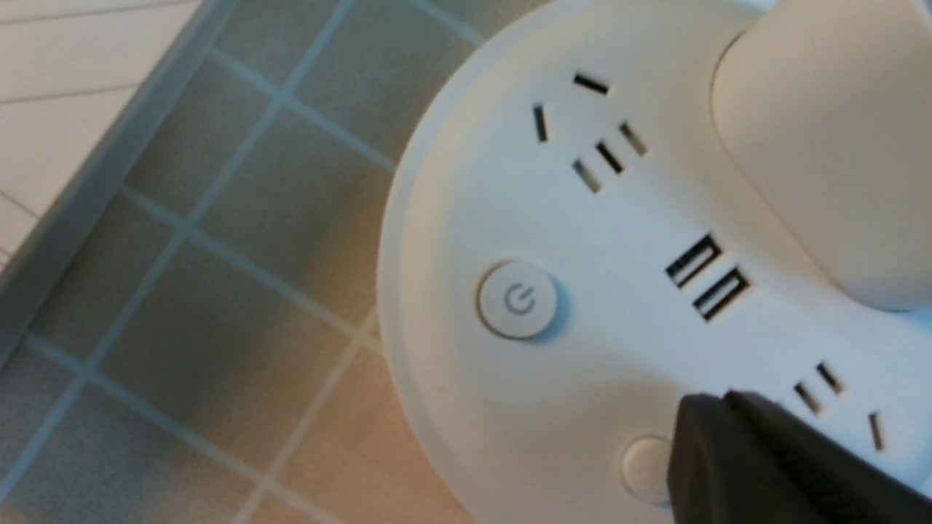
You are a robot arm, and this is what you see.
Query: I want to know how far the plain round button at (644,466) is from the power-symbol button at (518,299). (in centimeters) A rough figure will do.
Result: Approximately 4 centimeters.
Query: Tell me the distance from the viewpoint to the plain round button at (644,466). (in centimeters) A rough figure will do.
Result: Approximately 13 centimeters.
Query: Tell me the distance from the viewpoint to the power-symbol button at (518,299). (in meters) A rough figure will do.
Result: Approximately 0.13 meters.
